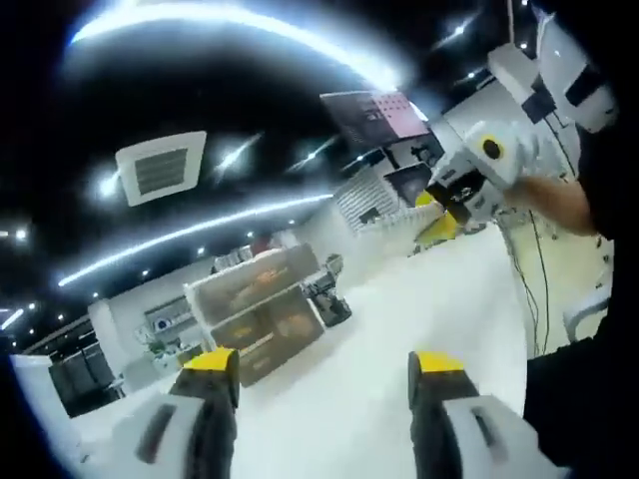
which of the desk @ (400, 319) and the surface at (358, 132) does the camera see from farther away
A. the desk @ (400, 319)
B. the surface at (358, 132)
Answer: B
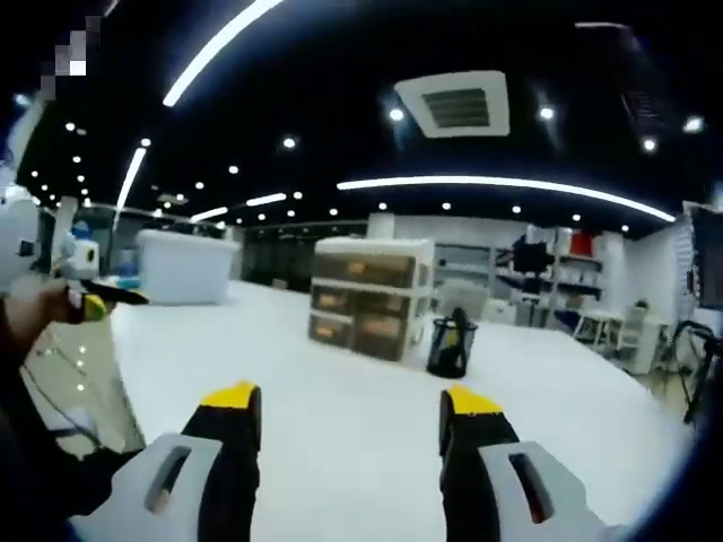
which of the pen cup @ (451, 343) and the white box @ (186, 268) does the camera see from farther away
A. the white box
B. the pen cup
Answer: A
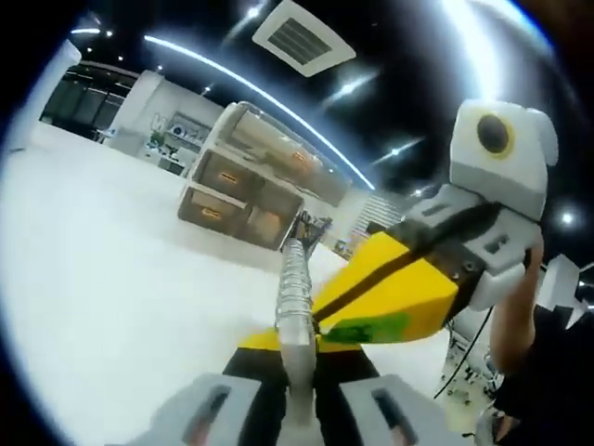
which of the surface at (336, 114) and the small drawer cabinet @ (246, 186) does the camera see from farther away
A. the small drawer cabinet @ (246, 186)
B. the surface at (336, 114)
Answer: B
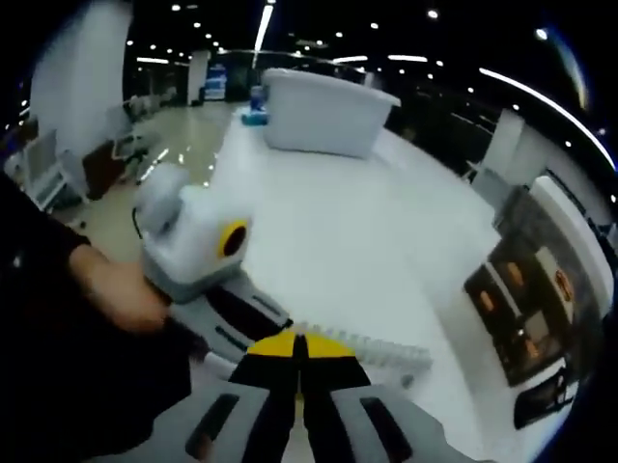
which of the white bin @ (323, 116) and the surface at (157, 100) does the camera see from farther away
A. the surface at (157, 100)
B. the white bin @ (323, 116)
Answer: A
